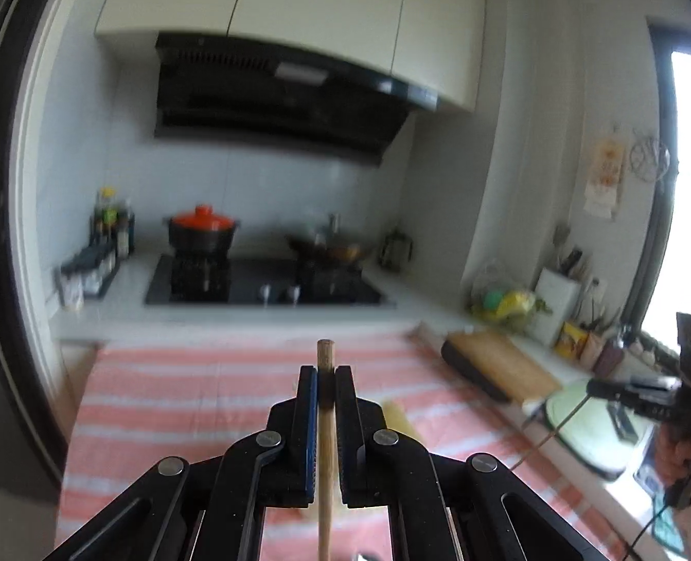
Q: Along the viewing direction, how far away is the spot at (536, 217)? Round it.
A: 38 inches.
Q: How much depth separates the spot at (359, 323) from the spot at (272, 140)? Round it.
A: 7 inches.
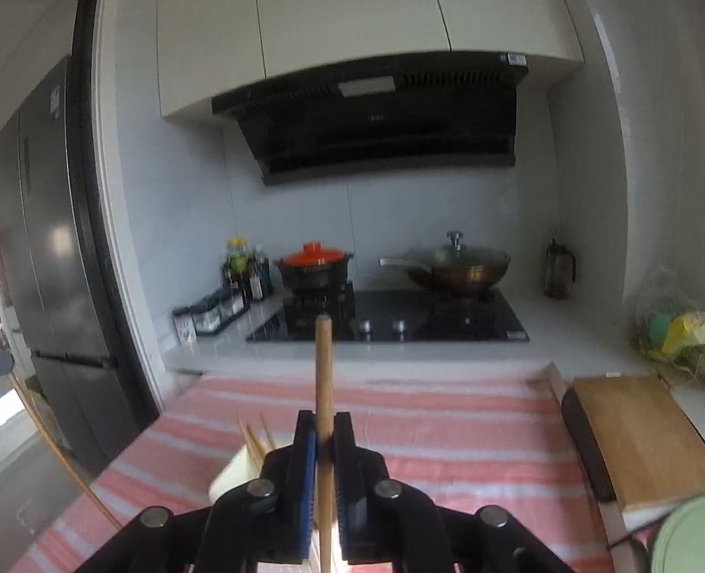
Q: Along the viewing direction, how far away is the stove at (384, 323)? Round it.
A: 37 inches.
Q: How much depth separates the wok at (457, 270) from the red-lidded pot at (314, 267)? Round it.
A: 6 inches.
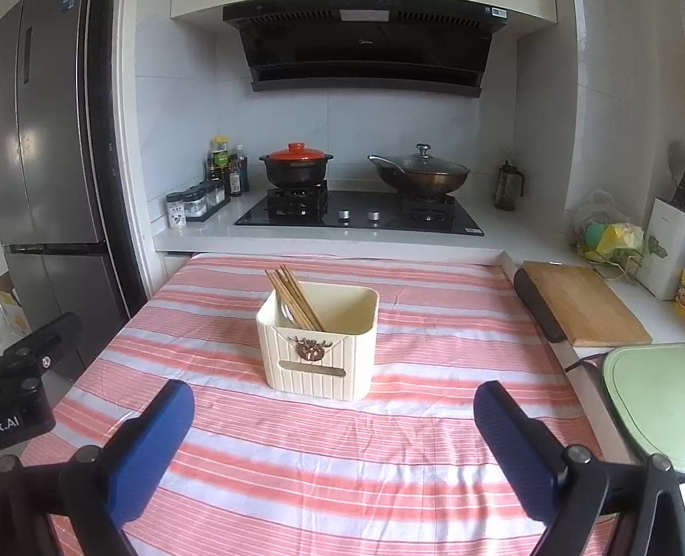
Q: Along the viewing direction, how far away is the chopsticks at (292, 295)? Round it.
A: 21 inches.
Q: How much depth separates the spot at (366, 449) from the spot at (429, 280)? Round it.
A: 16 inches.
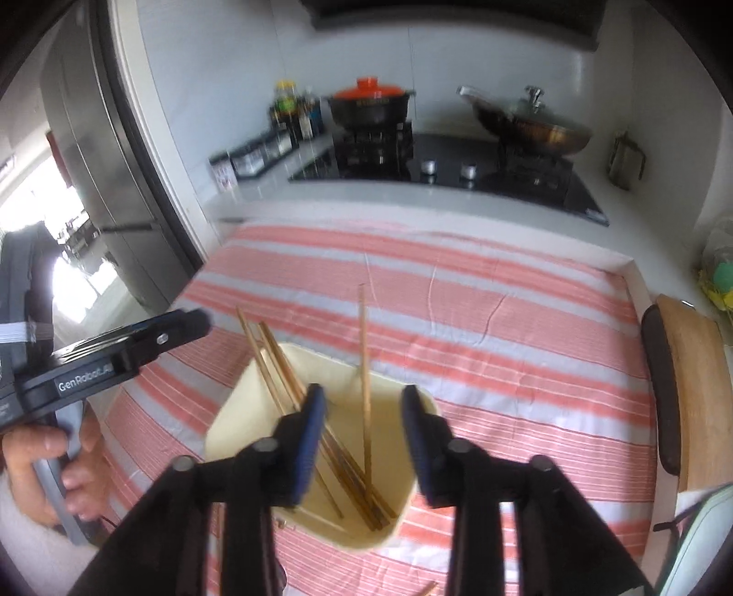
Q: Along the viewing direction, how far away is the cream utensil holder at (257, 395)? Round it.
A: 9 inches.
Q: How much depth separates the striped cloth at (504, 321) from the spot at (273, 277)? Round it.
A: 5 inches.
